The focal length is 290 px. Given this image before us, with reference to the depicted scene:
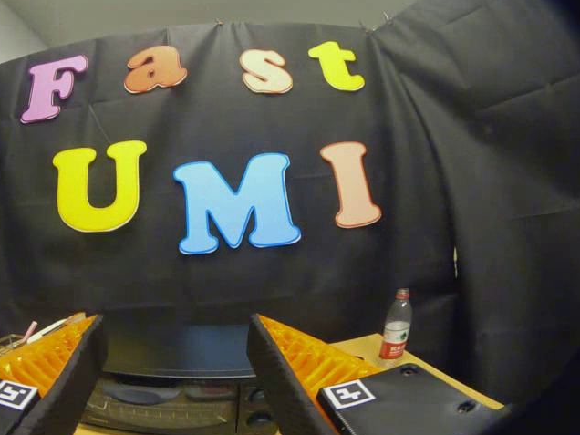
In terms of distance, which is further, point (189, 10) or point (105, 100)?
point (189, 10)

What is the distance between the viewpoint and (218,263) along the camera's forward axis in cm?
77.4

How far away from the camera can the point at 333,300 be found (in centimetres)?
84.6

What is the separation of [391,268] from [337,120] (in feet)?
1.868

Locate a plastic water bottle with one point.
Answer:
(396, 327)

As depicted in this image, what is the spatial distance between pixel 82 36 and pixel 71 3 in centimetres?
35.8

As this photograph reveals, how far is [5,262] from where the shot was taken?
0.580 m

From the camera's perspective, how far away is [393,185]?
92.1 cm

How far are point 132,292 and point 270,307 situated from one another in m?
0.387

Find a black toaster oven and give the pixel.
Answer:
(177, 392)

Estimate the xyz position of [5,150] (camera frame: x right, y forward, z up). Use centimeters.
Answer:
(-94.1, 61.7, 26.2)

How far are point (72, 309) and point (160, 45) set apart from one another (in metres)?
1.103

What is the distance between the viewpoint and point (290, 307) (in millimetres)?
810

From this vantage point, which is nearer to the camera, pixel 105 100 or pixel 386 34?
pixel 105 100

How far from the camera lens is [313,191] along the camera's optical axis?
0.873 m

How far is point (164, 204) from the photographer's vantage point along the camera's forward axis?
0.756 metres

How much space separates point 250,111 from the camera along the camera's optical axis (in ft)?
2.842

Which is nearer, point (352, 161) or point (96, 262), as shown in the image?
point (96, 262)

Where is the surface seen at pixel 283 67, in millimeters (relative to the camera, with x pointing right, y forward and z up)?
(19, 931, 606)
